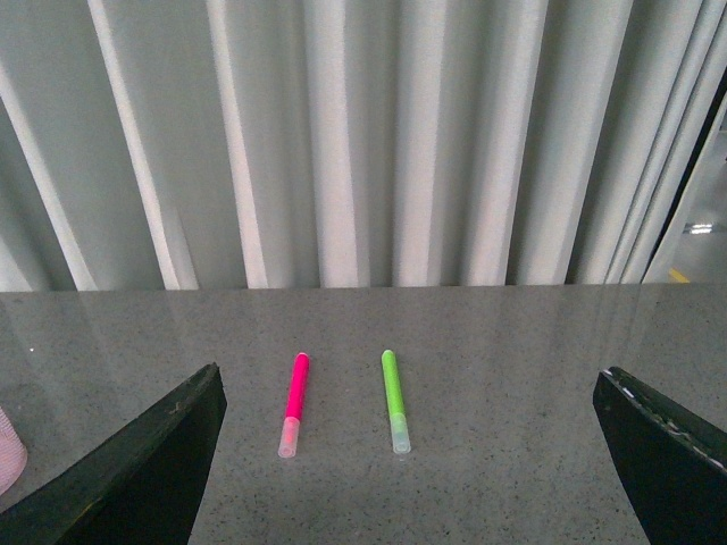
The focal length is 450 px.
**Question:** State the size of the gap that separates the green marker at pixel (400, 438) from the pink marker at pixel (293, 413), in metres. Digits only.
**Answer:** 0.083

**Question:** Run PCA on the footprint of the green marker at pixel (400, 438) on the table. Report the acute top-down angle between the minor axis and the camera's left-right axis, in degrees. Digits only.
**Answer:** 2

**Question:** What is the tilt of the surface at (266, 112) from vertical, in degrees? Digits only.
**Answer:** 3

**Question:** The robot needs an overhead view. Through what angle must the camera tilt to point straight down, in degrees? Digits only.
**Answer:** 62

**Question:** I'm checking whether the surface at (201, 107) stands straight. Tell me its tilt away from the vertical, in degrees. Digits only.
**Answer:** 3

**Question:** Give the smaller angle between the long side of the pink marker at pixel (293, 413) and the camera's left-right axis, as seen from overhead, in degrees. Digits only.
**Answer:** 90

